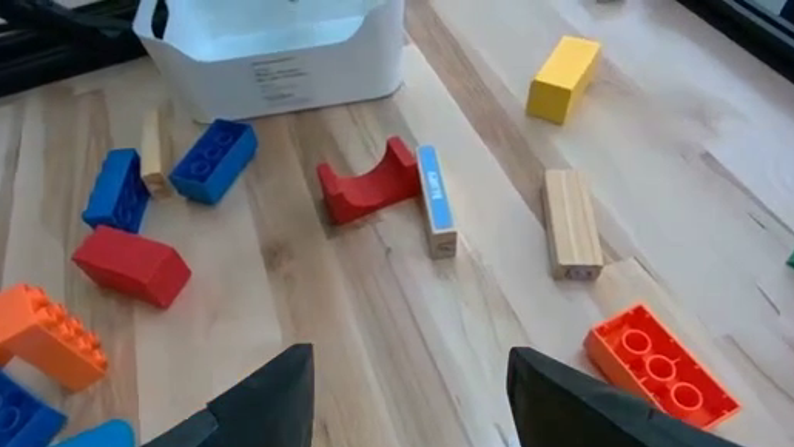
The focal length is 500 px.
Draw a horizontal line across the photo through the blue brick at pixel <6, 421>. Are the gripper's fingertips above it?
yes
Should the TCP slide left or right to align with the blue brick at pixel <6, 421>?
left
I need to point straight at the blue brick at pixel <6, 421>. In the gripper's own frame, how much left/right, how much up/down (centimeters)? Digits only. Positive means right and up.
[-20.3, -10.6]
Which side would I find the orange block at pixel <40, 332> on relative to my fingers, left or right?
left
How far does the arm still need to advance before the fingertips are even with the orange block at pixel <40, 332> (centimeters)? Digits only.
12.4
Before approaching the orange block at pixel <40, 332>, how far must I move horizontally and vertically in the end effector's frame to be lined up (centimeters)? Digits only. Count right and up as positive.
[-17.4, -5.4]
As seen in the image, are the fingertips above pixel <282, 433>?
yes
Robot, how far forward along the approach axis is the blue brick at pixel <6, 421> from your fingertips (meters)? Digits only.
0.122
